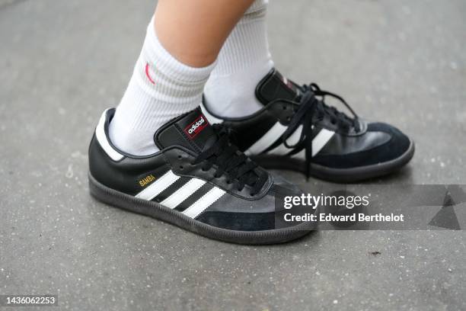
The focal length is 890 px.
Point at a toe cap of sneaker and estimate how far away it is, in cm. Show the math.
Location: (372, 150)
Opposite edges: (316, 162), (408, 137)
Apparent size = sqrt((408 - 316)^2 + (162 - 137)^2) = 95 px
Physical size: about 11.5 cm
Depth = focal length * physical size / apparent size = 890 * 11.5 / 95 = 107.7 cm
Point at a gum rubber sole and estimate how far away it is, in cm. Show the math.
Location: (193, 223)
Opposite edges: (91, 194), (303, 235)
Apparent size = sqrt((303 - 91)^2 + (235 - 194)^2) = 216 px
Physical size: about 24.3 cm
Depth = focal length * physical size / apparent size = 890 * 24.3 / 216 = 100.1 cm
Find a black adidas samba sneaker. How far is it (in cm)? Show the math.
Location: (193, 183)
Opposite edges: (89, 149), (311, 226)
Apparent size = sqrt((311 - 89)^2 + (226 - 149)^2) = 235 px
Physical size: about 26.0 cm
Depth = focal length * physical size / apparent size = 890 * 26.0 / 235 = 98.5 cm
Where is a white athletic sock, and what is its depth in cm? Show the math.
Location: (154, 97)
Opposite edges: (122, 150), (176, 60)
Apparent size = sqrt((176 - 122)^2 + (150 - 60)^2) = 105 px
Physical size: about 11.2 cm
Depth = focal length * physical size / apparent size = 890 * 11.2 / 105 = 94.9 cm
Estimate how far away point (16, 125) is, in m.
1.19
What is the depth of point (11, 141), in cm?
115.4
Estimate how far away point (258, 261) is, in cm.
96.1
